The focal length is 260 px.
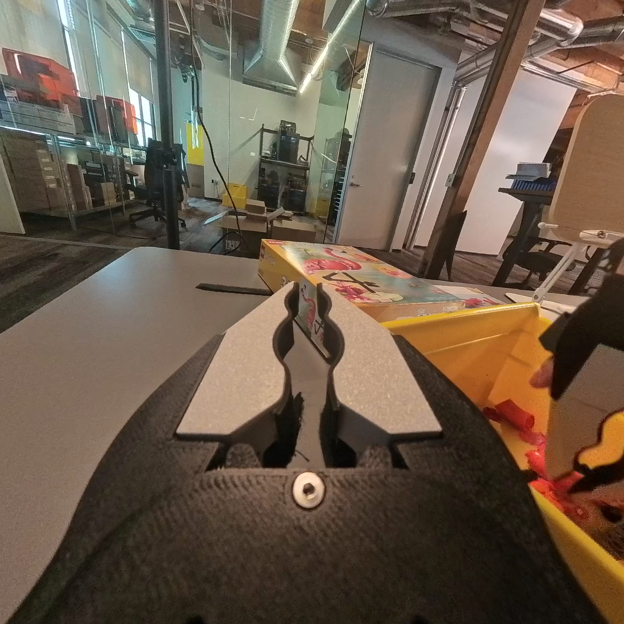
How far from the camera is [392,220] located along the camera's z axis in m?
4.240

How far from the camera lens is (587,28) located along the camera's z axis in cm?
271.1

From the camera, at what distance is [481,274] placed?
391.0 centimetres

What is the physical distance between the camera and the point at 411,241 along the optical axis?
15.960 feet

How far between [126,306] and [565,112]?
23.137ft

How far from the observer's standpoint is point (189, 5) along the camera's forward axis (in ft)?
11.662

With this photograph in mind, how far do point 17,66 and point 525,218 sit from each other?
190.70 inches

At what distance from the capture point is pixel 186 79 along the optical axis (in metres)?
4.700

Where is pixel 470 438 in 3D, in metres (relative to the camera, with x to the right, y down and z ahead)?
(0.038, 0.031, 0.063)

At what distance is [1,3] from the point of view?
2578mm

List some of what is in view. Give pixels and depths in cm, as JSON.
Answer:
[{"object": "smooth grey bench", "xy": [101, 337], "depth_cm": 24.7}, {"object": "bin", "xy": [472, 337], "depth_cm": 19.6}]

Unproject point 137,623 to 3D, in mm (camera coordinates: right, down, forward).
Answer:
(-24, 43, 36)

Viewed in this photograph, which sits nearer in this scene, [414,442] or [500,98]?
[414,442]

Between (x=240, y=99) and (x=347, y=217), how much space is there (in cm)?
305.8

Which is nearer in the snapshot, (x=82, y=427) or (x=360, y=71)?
(x=82, y=427)

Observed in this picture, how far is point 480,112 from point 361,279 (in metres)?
3.286

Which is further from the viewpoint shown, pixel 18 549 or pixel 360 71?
pixel 360 71

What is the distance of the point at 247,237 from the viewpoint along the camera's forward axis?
286.5 cm
